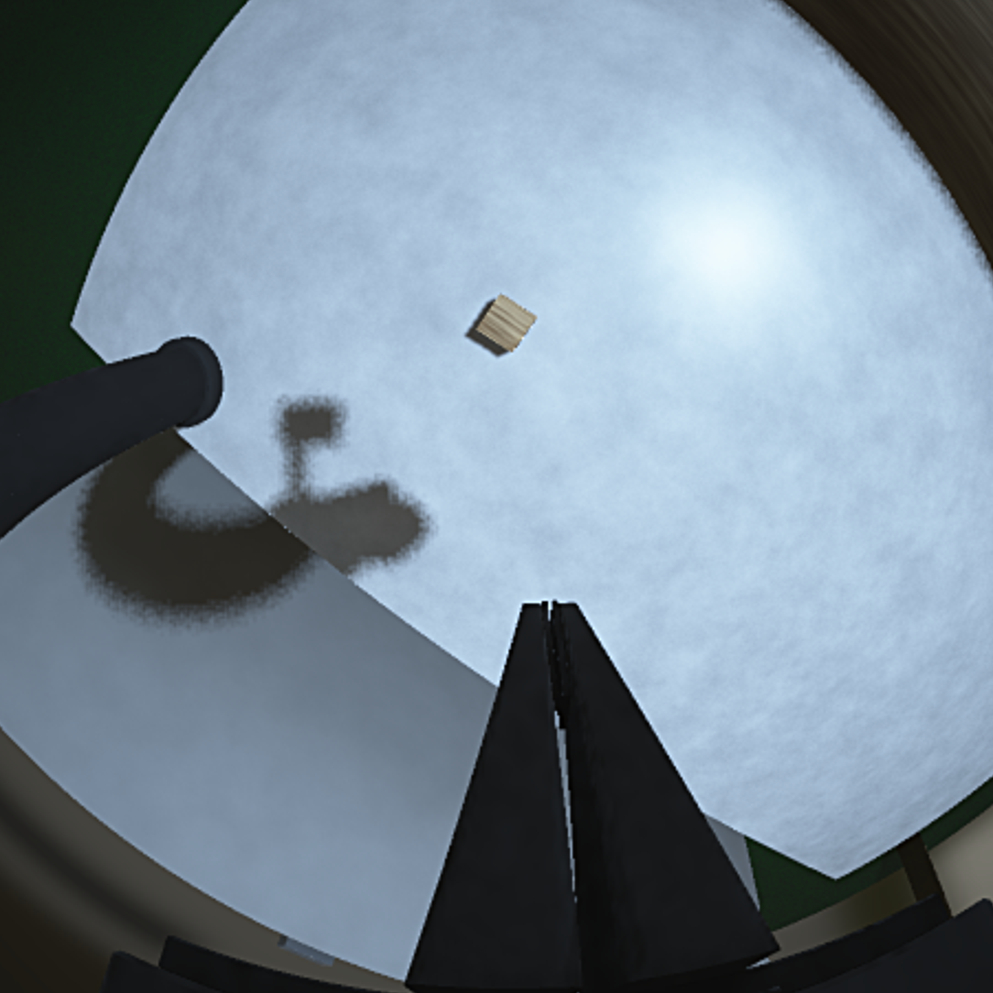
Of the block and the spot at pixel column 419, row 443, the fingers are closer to the block.
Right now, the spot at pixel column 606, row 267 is 31cm from the gripper tips.
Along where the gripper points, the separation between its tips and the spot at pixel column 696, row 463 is 28cm.
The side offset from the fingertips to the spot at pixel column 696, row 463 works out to 15cm right.
